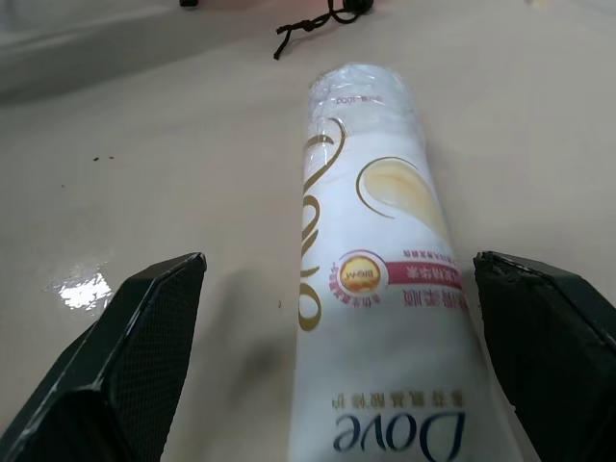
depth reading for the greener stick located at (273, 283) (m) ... Greener stick not visible.
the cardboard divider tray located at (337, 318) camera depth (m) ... Not found.
range the surface at (390, 337) to the surface at (405, 131) (m) ... 0.078
the surface at (504, 296) camera range (m) ... 0.083
